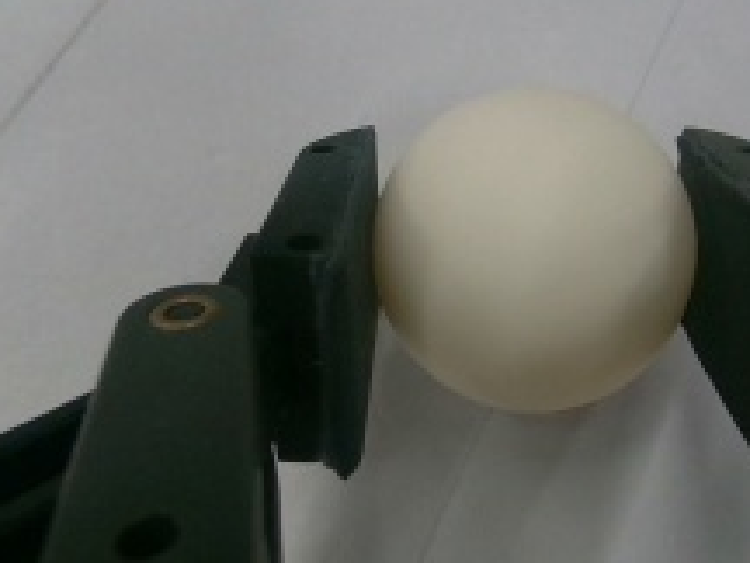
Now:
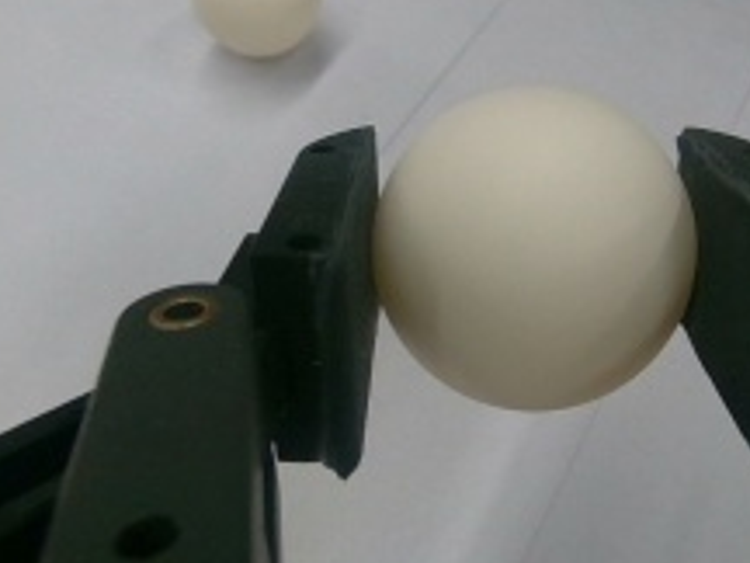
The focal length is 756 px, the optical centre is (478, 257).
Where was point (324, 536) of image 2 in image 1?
hidden
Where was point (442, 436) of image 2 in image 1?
hidden
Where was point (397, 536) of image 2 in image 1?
hidden
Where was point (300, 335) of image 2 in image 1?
on the gripper
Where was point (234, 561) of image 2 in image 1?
on the gripper
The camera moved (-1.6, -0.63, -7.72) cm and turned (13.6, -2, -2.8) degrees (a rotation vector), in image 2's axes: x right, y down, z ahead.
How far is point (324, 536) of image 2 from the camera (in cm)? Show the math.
Same point in image 1: hidden, so can't triangulate
Estimated depth ≈ 17.2 cm
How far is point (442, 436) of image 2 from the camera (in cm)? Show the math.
Same point in image 1: hidden, so can't triangulate
Estimated depth ≈ 18.6 cm
